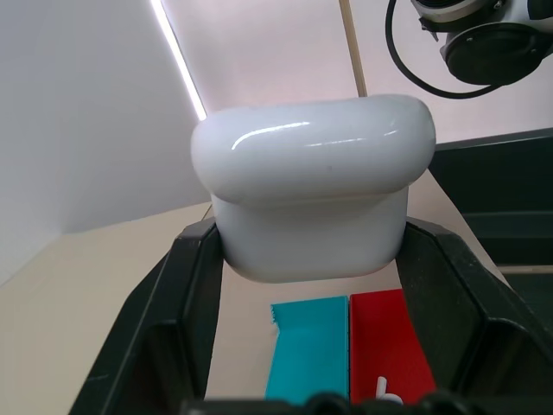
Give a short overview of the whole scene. Two black gripper fingers hold a shiny white object in the middle of the view. Beyond it is a pale surface with a teal area and a red area next to each other, and a small white item lies by the red one. There are light walls with a bright strip of light, and some dark equipment with a cable at the upper right.
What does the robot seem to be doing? Holding a white object
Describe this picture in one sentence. A black gripper holds a glossy white object with rounded edges above a light surface that has a teal patch and a red patch side by side.
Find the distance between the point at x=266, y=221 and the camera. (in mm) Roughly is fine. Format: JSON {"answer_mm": 84}
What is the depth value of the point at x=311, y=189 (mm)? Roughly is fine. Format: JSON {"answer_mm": 72}
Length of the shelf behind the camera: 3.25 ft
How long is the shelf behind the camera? The shelf behind the camera is 3.25 ft long.
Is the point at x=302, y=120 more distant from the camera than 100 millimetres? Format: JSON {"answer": false}
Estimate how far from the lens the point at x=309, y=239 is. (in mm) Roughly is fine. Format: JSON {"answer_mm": 87}
